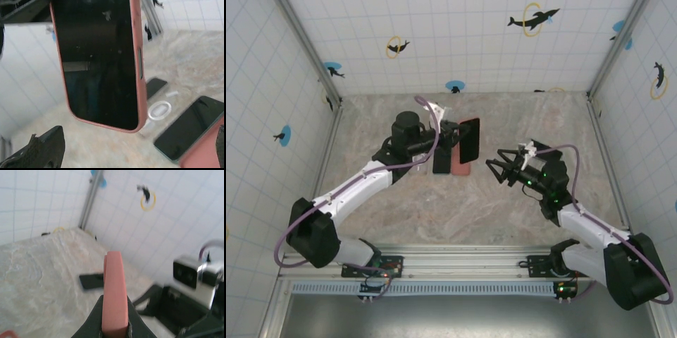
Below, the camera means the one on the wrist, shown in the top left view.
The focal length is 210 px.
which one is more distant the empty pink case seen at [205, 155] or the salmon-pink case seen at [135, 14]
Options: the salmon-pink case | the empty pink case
the empty pink case
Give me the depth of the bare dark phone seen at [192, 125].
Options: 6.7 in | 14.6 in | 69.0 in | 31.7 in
14.6 in
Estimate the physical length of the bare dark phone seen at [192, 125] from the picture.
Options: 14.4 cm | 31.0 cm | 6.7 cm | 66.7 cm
14.4 cm
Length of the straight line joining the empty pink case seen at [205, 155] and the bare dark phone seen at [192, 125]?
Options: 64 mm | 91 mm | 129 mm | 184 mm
64 mm
